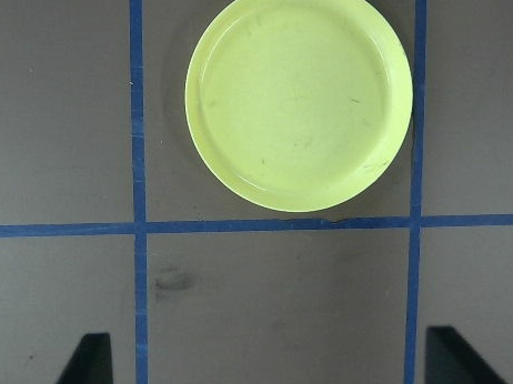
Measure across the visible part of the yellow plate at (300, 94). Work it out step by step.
Physical size ≈ 18.9 cm
Edge pixels: (184, 96), (412, 96)
Size in pixels = 412 − 184 = 228 px
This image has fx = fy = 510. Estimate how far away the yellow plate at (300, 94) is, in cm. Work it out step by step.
Depth = focal length × physical size ÷ size in pixels = 510 × 18.9 ÷ 228 = 42.3 cm
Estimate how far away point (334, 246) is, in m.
0.448
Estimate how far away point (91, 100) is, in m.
0.419
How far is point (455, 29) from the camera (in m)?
0.439
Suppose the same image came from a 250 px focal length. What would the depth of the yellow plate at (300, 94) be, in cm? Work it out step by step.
Depth = focal length × physical size ÷ size in pixels = 250 × 18.9 ÷ 228 = 20.7 cm
